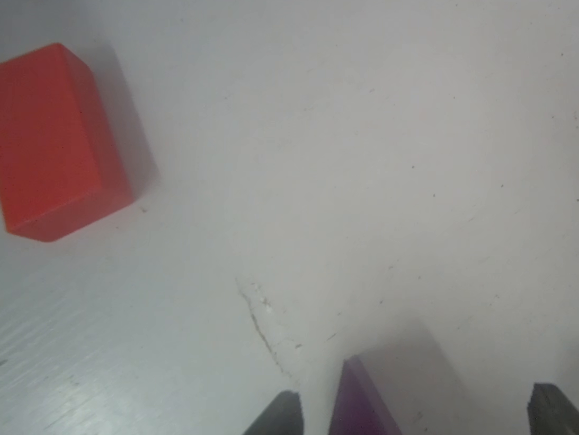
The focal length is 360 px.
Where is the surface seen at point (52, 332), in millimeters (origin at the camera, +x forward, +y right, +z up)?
(135, -71, -33)

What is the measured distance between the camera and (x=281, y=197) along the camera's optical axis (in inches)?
5.33

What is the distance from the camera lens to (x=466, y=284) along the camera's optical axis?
11.6cm

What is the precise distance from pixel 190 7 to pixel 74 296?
0.114 meters

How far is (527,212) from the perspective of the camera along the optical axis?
11.9cm

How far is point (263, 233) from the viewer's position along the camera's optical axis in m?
0.133

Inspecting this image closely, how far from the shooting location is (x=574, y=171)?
0.396 feet

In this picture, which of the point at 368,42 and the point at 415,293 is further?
the point at 368,42

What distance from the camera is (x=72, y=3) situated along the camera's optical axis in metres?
0.168

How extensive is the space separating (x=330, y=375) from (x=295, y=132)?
8.2 cm

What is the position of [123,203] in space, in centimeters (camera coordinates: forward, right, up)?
(14.0, -5.5, 0.5)

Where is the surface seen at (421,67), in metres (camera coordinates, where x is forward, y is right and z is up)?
(0.142, 0.057, 0.060)

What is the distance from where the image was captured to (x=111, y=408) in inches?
4.99

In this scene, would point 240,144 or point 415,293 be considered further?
point 240,144

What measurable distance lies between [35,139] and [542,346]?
0.177m

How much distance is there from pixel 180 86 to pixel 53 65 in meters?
0.039

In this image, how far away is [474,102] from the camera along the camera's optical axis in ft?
0.441

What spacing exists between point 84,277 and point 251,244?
2.11 inches

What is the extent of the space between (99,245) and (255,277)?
0.053 m

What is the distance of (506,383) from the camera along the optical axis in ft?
0.346
